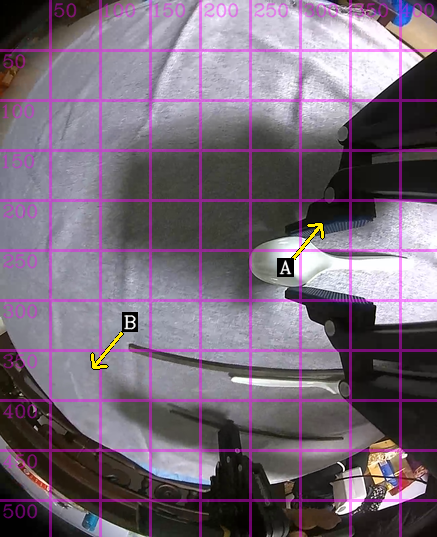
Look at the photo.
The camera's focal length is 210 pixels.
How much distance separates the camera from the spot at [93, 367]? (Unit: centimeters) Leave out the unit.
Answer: 16.3
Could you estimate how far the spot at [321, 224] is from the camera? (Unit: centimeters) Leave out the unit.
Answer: 8.5
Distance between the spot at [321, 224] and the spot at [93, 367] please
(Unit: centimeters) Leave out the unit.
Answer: 24.5
